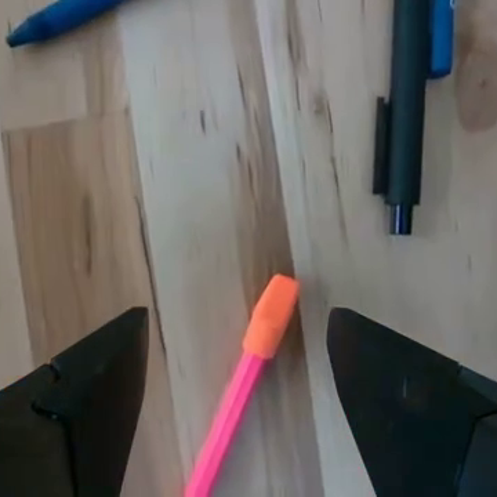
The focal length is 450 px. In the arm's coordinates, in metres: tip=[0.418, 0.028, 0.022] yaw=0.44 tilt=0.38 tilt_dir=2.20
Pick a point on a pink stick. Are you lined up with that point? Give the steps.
Pink stick: pixel (238, 394)
Where the gripper would land: (246, 316)
Offset right in the picture ≈ -0.003 m
Offset up in the picture ≈ -0.024 m
Picture right, in the arm's axes = (cos(yaw), sin(yaw)) = (cos(0.44), sin(0.44)) = (0.905, 0.426)
Picture up, in the arm's axes = (-sin(yaw), cos(yaw)) = (-0.426, 0.905)
Move = offset right · picture right + offset up · picture up = -0.003 · (0.905, 0.426) + (-0.024) · (-0.426, 0.905) = (0.008, -0.023) m
New position = tip + move = (0.418, 0.028) + (0.008, -0.023) = (0.426, 0.005) m
Distance to move = √(0.008² + (-0.023)²) = 0.024 m
Lined up (within 0.02 m)? 0.024 ≥ 0.02, so no
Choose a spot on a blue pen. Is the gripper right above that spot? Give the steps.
Blue pen: pixel (51, 28)
Where the gripper would land: (246, 316)
Offset right in the picture ≈ -0.063 m
Offset up in the picture ≈ 0.095 m
Picture right, in the arm's axes = (cos(yaw), sin(yaw)) = (cos(0.44), sin(0.44)) = (0.905, 0.426)
Picture up, in the arm's axes = (-sin(yaw), cos(yaw)) = (-0.426, 0.905)
Move = offset right · picture right + offset up · picture up = -0.063 · (0.905, 0.426) + 0.095 · (-0.426, 0.905) = (-0.097, 0.059) m
New position = tip + move = (0.418, 0.028) + (-0.097, 0.059) = (0.321, 0.087) m
Distance to move = √((-0.097)² + 0.059²) = 0.114 m
Lined up (within 0.02 m)? 0.114 ≥ 0.02, so no
